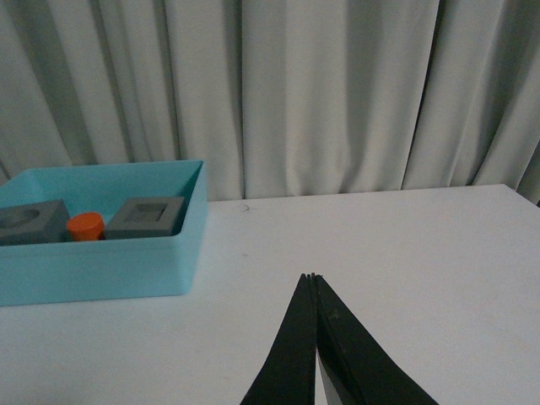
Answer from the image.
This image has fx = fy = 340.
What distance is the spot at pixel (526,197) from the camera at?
0.706 meters, roughly.
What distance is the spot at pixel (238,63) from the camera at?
0.549 meters, roughly.
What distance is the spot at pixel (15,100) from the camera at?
0.537 meters, roughly.
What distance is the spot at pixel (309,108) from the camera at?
0.588 meters, roughly.
